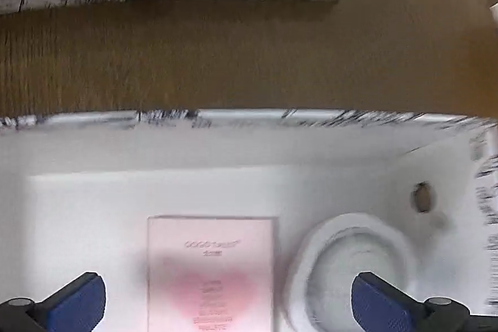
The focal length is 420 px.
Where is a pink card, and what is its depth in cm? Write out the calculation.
Location: (211, 296)
Edge pixels: (147, 302), (274, 303)
Span in pixels = √((274 - 147)² + (303 - 302)²) = 127 px
Physical span ≈ 7.1 cm
Depth = focal length × physical span / span in pixels = 420 × 7.1 / 127 = 23.5 cm
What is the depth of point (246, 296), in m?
0.23
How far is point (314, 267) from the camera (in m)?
0.22
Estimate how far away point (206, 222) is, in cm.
22.8
